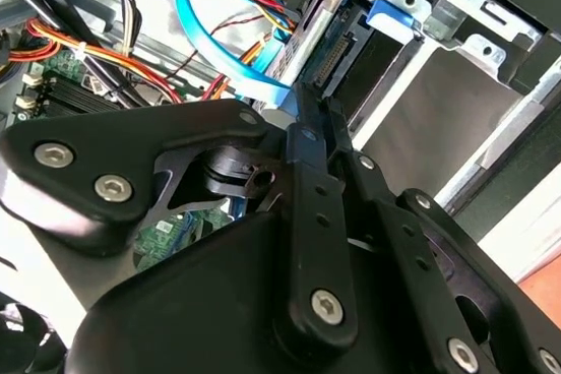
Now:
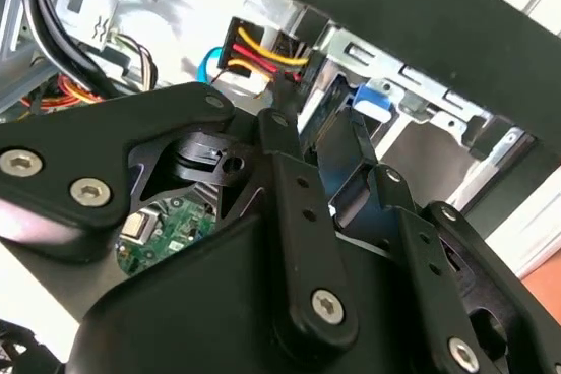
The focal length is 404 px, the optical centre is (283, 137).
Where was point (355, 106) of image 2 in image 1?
[369, 22]
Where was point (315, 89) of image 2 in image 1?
[321, 9]
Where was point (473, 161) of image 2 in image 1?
[511, 99]
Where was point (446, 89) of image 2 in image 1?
out of view
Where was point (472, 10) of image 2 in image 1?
out of view
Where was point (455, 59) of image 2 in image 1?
out of view
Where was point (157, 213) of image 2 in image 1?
hidden
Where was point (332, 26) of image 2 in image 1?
out of view
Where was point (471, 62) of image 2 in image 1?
out of view
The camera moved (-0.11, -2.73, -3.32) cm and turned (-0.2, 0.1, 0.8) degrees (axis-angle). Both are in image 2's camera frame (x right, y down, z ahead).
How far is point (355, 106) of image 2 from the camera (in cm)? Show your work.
Same point in image 1: (369, 22)
Lens distortion: small
Without the rotation = (369, 22) rotated by (0.2, -0.1, -0.8) degrees = (367, 19)
Shift in y = 19 - 106 = -87 px
Pixels from centre = 19 - 137 = -118 px
Depth = (focal length * move down - pixels from centre * move ahead) / shift = (404 * (-2.73) - (-118) * (-3.32)) / (-87) = (-1102.92 - 391.76) / (-87) = -1494.68 / (-87) = 17.2 cm
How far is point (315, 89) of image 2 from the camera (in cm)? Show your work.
Same point in image 1: (321, 9)
Lens distortion: small
Without the rotation = (321, 9) rotated by (0.2, -0.1, -0.8) degrees = (319, 7)
Shift in y = 7 - 89 = -82 px
Pixels from centre = 7 - 137 = -130 px
Depth = (focal length * move down - pixels from centre * move ahead) / shift = (404 * (-2.73) - (-130) * (-3.32)) / (-82) = (-1102.92 - 431.6) / (-82) = -1534.52 / (-82) = 18.7 cm
